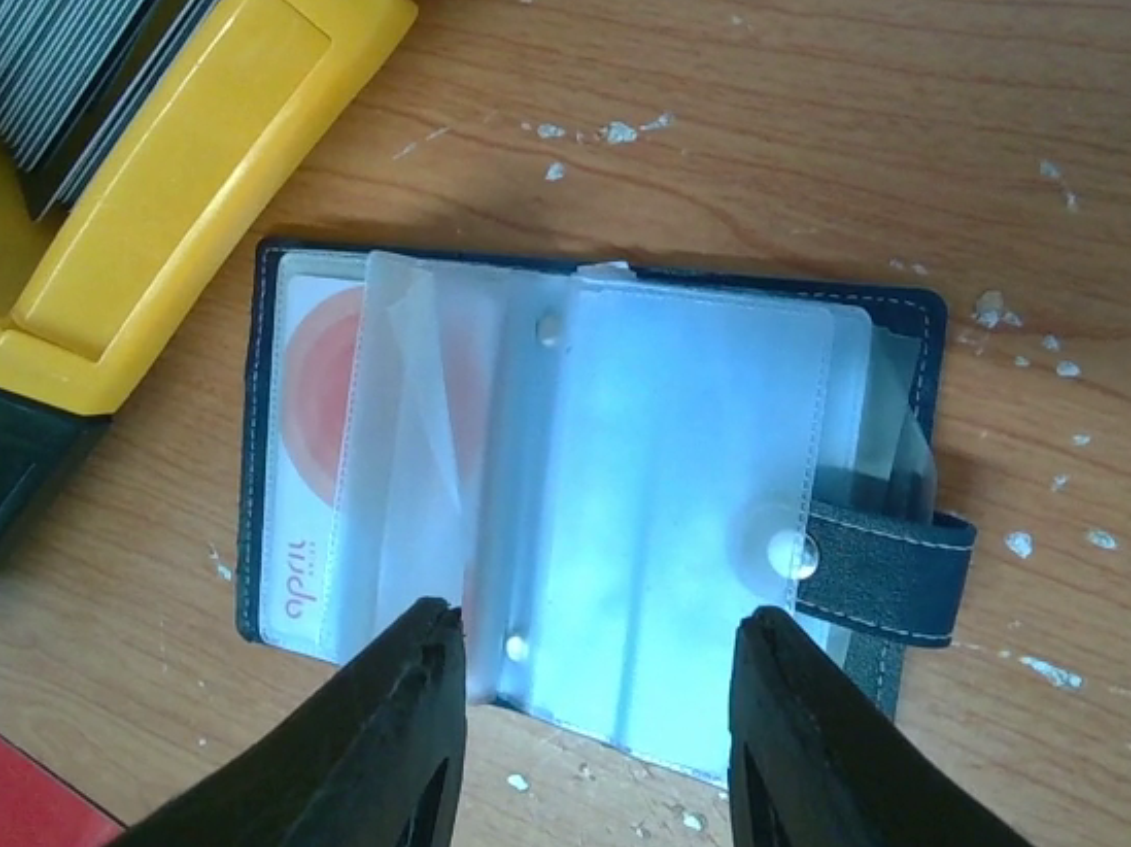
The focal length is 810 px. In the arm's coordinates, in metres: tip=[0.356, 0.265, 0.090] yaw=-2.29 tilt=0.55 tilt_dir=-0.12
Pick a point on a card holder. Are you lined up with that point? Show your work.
Card holder: at (689, 448)
Where the gripper would land: (718, 518)
Gap right in the image ~ -0.006 m
Gap up in the image ~ 0.013 m
Image right, in the arm's axes = (cos(yaw), sin(yaw)) = (cos(-2.29), sin(-2.29)) = (-0.659, -0.752)
Image up, in the arm's axes = (-sin(yaw), cos(yaw)) = (0.752, -0.659)
Move = gap right * image right + gap up * image up = -0.006 * (-0.659, -0.752) + 0.013 * (0.752, -0.659) = (0.014, -0.004) m
New position = tip + move = (0.356, 0.265) + (0.014, -0.004) = (0.370, 0.261) m
Length of the move = sqrt(0.014**2 + (-0.004)**2) = 0.015 m
Lined up (within 0.02 m)? 0.015 < 0.02, so yes
